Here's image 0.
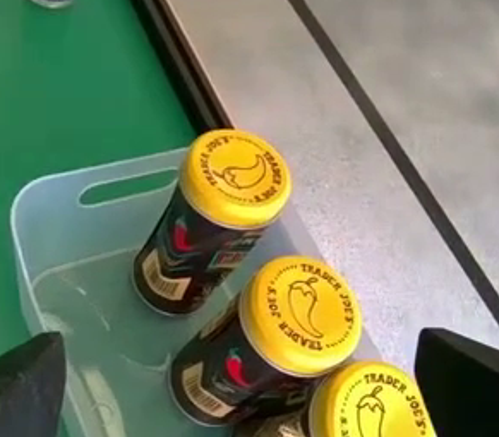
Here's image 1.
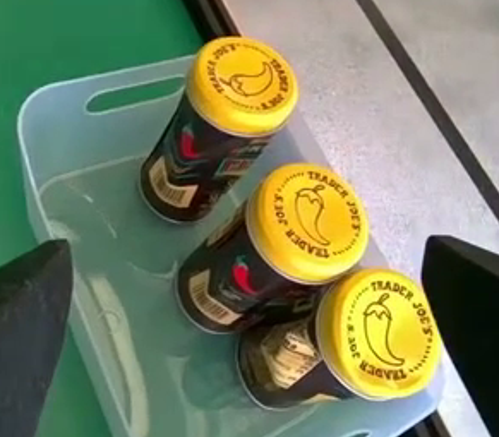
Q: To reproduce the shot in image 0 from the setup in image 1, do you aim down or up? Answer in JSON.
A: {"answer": "up"}
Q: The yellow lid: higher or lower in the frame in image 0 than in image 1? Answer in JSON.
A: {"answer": "lower"}
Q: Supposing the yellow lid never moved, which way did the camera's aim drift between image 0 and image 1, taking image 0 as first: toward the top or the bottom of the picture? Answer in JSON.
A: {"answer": "the bottom"}
